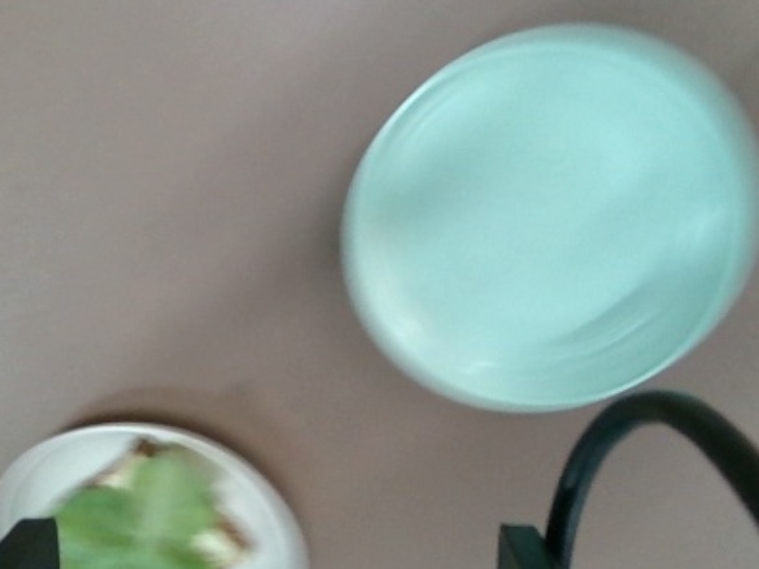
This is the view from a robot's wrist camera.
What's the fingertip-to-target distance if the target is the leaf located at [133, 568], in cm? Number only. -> 38.1
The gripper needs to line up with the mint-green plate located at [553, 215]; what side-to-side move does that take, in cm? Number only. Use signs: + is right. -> +12.8
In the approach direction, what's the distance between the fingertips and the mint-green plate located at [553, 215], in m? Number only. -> 0.234
